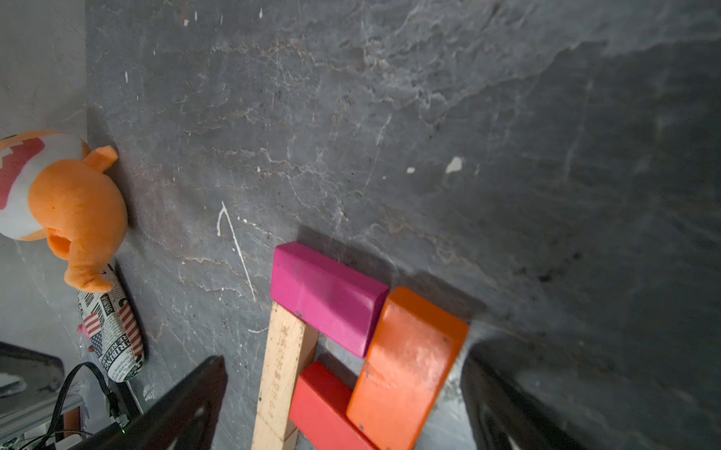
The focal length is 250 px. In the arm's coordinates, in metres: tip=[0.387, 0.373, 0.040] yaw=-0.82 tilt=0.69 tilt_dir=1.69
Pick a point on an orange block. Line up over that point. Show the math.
Orange block: pixel (406, 366)
Spot straight below the gripper: (364, 354)
Offset right in the picture ≈ 0.018 m
Offset up in the picture ≈ 0.001 m
Picture right, in the arm's axes = (cos(yaw), sin(yaw)) = (cos(-0.82), sin(-0.82)) = (0.682, -0.731)
Picture up, in the arm's axes = (-sin(yaw), cos(yaw)) = (0.731, 0.682)
Move = offset right · picture right + offset up · picture up = 0.018 · (0.682, -0.731) + 0.001 · (0.731, 0.682) = (0.013, -0.012) m
New position = tip + move = (0.387, 0.373) + (0.013, -0.012) = (0.400, 0.361) m
Distance to move = √(0.013² + (-0.012)²) = 0.018 m
Lined up to begin with (within 0.02 m)? 0.018 < 0.02, so yes
